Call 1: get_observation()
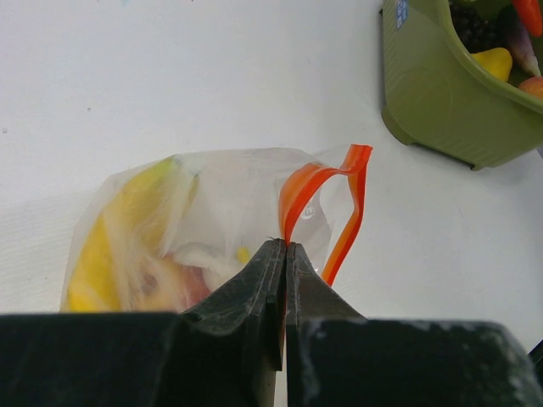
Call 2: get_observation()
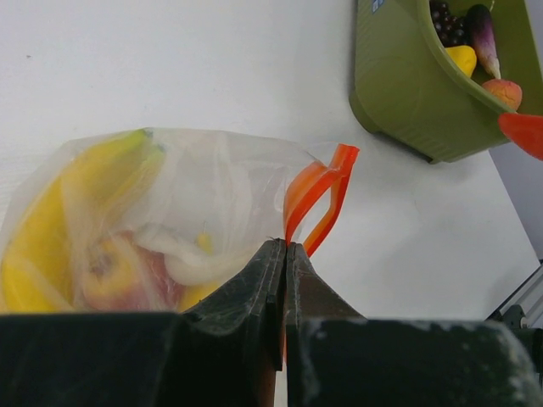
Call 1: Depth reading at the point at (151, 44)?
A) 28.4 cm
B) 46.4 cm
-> B) 46.4 cm
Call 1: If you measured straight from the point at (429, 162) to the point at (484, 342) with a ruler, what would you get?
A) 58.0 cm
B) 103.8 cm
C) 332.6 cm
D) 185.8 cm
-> A) 58.0 cm
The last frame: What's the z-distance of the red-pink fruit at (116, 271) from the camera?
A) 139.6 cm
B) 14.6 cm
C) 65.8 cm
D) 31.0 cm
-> D) 31.0 cm
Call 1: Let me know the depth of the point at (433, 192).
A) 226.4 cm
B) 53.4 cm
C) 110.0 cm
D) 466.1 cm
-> B) 53.4 cm
